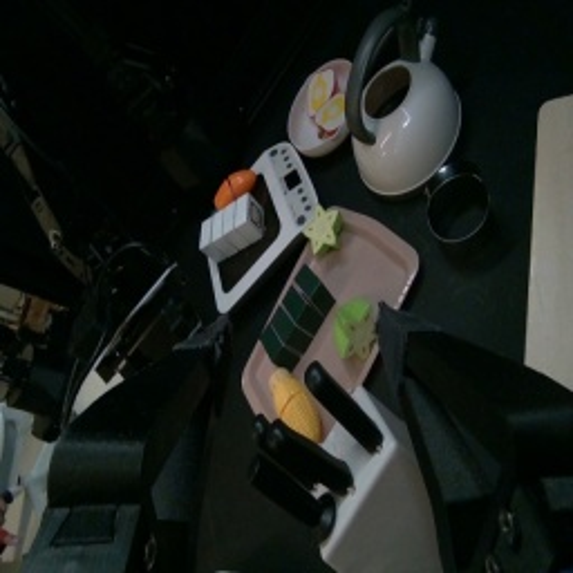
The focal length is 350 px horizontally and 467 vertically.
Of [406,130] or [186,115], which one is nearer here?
[406,130]

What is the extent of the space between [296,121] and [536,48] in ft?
0.997

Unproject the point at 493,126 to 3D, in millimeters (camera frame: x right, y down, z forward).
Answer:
(223, -130, 375)

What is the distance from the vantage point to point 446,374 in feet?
0.307

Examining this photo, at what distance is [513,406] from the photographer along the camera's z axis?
0.245 ft

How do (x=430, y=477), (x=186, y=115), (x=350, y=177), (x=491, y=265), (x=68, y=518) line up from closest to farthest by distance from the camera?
1. (x=68, y=518)
2. (x=430, y=477)
3. (x=491, y=265)
4. (x=350, y=177)
5. (x=186, y=115)

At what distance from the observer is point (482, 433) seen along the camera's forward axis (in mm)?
80

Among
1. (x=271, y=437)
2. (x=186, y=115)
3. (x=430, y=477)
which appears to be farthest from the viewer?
(x=186, y=115)

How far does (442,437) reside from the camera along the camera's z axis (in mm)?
111

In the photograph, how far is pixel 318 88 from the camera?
1.719 ft

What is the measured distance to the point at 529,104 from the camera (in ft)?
1.173

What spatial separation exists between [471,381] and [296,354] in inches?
13.92

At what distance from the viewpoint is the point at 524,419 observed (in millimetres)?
72

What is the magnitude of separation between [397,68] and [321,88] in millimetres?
152

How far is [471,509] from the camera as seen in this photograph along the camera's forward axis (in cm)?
10.0

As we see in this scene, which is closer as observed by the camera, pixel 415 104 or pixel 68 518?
pixel 68 518

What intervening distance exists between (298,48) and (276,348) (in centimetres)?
44.3

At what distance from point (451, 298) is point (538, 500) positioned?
0.992 feet

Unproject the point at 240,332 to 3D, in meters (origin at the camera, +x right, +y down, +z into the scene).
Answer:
(-0.069, 0.051, 0.532)

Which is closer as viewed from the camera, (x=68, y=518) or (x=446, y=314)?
(x=68, y=518)

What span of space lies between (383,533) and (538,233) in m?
0.172

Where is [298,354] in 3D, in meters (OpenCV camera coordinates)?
(0.016, 0.062, 0.436)

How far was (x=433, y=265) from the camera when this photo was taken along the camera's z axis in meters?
0.371
